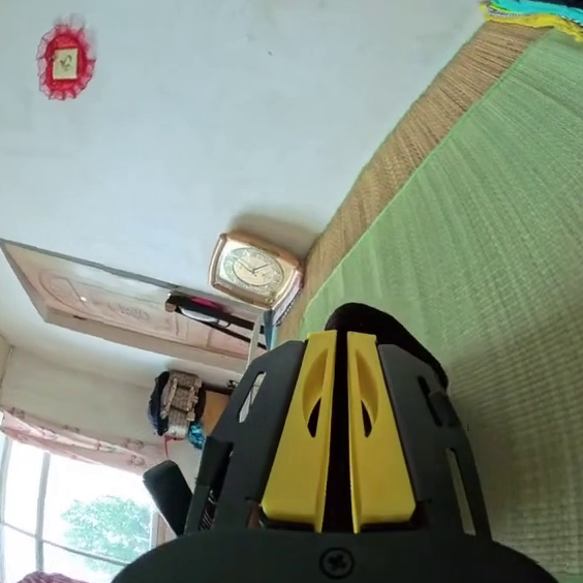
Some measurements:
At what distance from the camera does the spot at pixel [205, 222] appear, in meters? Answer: about 1.41 m
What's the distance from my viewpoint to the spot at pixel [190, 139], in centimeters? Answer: about 109 cm
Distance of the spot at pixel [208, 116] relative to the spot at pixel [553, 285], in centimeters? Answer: about 118 cm
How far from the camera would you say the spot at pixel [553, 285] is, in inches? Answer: about 11 in
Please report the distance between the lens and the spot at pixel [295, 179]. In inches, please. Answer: about 47 in
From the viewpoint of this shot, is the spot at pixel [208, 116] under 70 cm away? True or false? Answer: false
